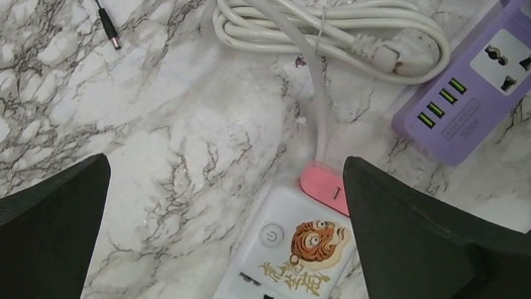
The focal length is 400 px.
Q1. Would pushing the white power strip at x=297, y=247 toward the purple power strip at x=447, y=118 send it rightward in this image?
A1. yes

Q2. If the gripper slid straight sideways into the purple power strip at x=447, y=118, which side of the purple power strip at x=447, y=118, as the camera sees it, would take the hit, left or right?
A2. left

